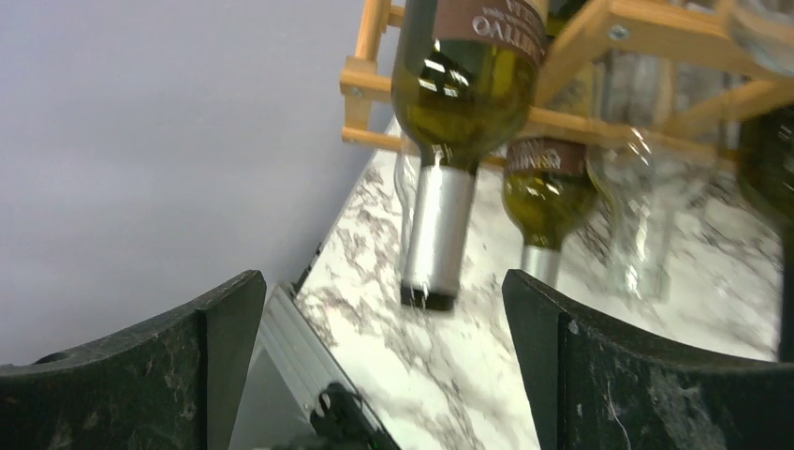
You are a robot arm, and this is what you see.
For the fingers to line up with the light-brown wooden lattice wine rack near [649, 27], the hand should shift 10.2cm to the right.
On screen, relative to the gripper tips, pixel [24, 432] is lower.
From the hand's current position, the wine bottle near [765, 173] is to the right.
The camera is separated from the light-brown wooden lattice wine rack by 15.5cm.
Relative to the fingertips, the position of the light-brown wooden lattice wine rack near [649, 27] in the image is higher.
